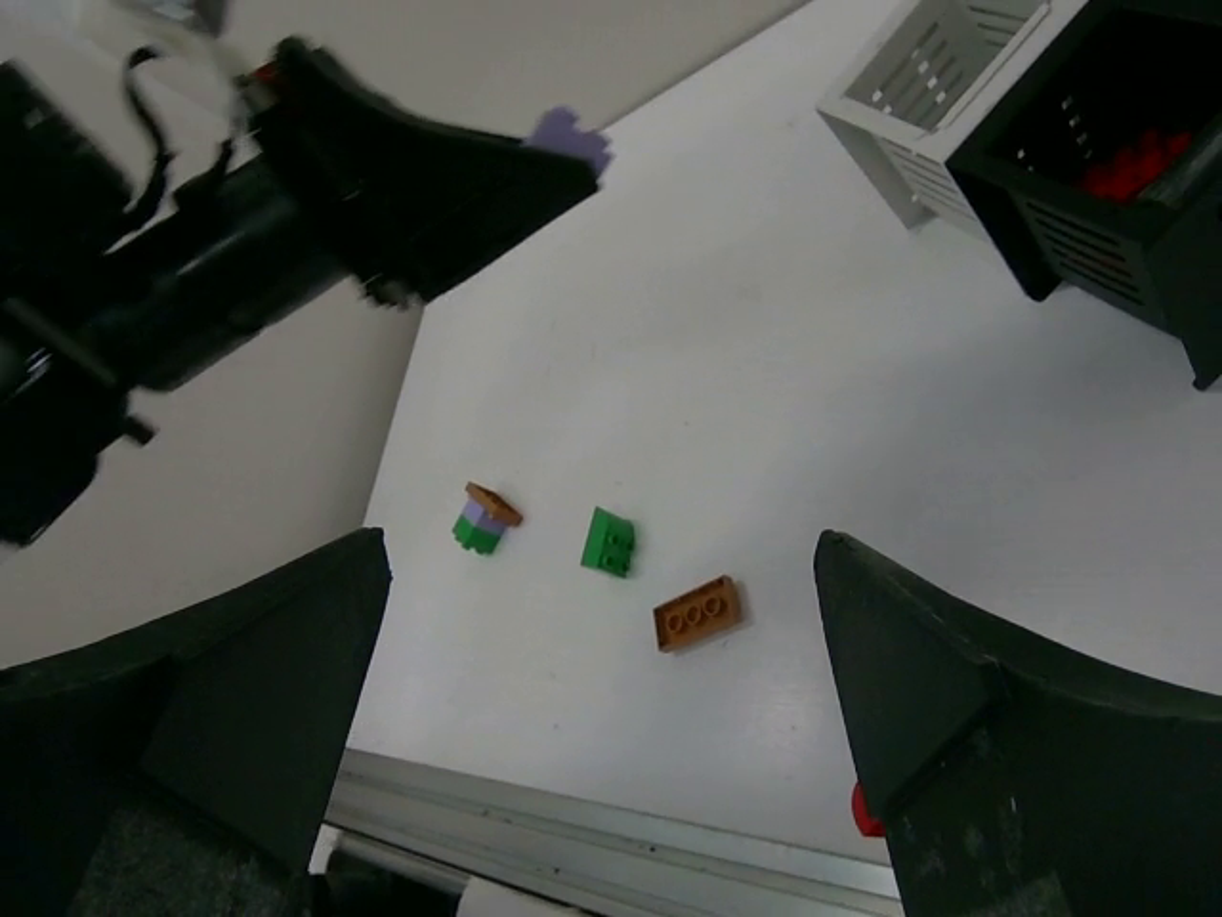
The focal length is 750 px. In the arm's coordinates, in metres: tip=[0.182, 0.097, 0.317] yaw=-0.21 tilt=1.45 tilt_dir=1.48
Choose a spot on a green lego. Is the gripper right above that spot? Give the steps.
Green lego: at (613, 535)
Going straight down, the gripper lands at: (1077, 743)
Offset right in the picture: about -0.266 m
Offset up in the picture: about 0.174 m
Picture right, in the arm's axes = (cos(yaw), sin(yaw)) = (cos(-0.21), sin(-0.21)) = (0.978, -0.208)
Picture up, in the arm's axes = (-sin(yaw), cos(yaw)) = (0.208, 0.978)
Move = offset right * picture right + offset up * picture up = -0.266 * (0.978, -0.208) + 0.174 * (0.208, 0.978) = (-0.224, 0.225) m
New position = tip + move = (0.182, 0.097) + (-0.224, 0.225) = (-0.042, 0.322) m
Distance to move = sqrt((-0.224)^2 + 0.225^2) = 0.317 m
Lined up (within 0.02 m)? 0.317 >= 0.02, so no
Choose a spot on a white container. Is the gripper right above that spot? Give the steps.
White container: at (944, 58)
Going straight down, the gripper lands at: (1077, 743)
Offset right in the picture: about 0.056 m (as if seen from straight overhead; perspective puts the point's pixel left of the landing spot)
Offset up in the picture: about 0.349 m
Picture right, in the arm's axes = (cos(yaw), sin(yaw)) = (cos(-0.21), sin(-0.21)) = (0.978, -0.208)
Picture up, in the arm's axes = (-sin(yaw), cos(yaw)) = (0.208, 0.978)
Move = offset right * picture right + offset up * picture up = 0.056 * (0.978, -0.208) + 0.349 * (0.208, 0.978) = (0.127, 0.330) m
New position = tip + move = (0.182, 0.097) + (0.127, 0.330) = (0.309, 0.427) m
Distance to move = sqrt(0.127^2 + 0.330^2) = 0.354 m
Lined up (within 0.02 m)? 0.354 >= 0.02, so no
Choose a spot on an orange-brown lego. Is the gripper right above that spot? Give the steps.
Orange-brown lego: at (701, 612)
Going straight down, the gripper lands at: (1077, 743)
Offset right in the picture: about -0.200 m
Offset up in the picture: about 0.104 m
Picture right, in the arm's axes = (cos(yaw), sin(yaw)) = (cos(-0.21), sin(-0.21)) = (0.978, -0.208)
Picture up, in the arm's axes = (-sin(yaw), cos(yaw)) = (0.208, 0.978)
Move = offset right * picture right + offset up * picture up = -0.200 * (0.978, -0.208) + 0.104 * (0.208, 0.978) = (-0.174, 0.143) m
New position = tip + move = (0.182, 0.097) + (-0.174, 0.143) = (0.008, 0.240) m
Distance to move = sqrt((-0.174)^2 + 0.143^2) = 0.225 m
Lined up (within 0.02 m)? 0.225 >= 0.02, so no
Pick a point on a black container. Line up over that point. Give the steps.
Black container: at (1131, 71)
Going straight down, the gripper lands at: (1077, 743)
Offset right in the picture: about 0.124 m
Offset up in the picture: about 0.261 m
Picture right, in the arm's axes = (cos(yaw), sin(yaw)) = (cos(-0.21), sin(-0.21)) = (0.978, -0.208)
Picture up, in the arm's axes = (-sin(yaw), cos(yaw)) = (0.208, 0.978)
Move = offset right * picture right + offset up * picture up = 0.124 * (0.978, -0.208) + 0.261 * (0.208, 0.978) = (0.176, 0.229) m
New position = tip + move = (0.182, 0.097) + (0.176, 0.229) = (0.358, 0.326) m
Distance to move = sqrt(0.176^2 + 0.229^2) = 0.289 m
Lined up before moving (within 0.02 m)? 0.289 >= 0.02, so no
